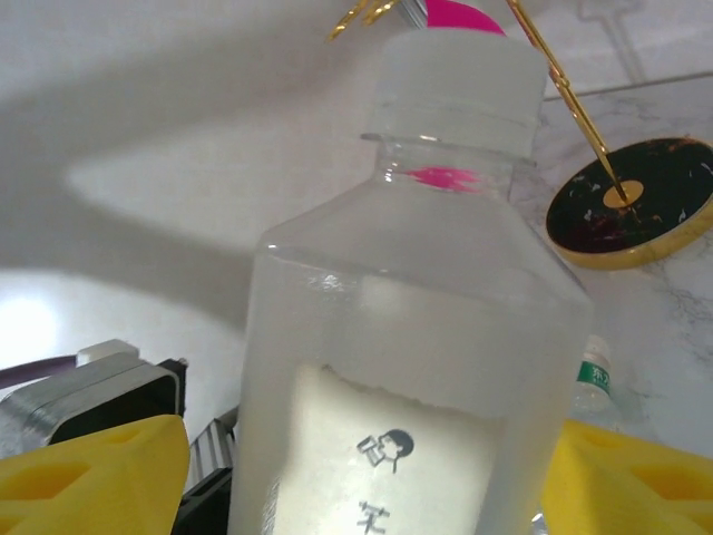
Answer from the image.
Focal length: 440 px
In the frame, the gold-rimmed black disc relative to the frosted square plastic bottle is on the right.
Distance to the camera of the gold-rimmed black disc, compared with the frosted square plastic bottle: farther.
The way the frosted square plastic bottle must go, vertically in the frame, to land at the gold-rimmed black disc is up.
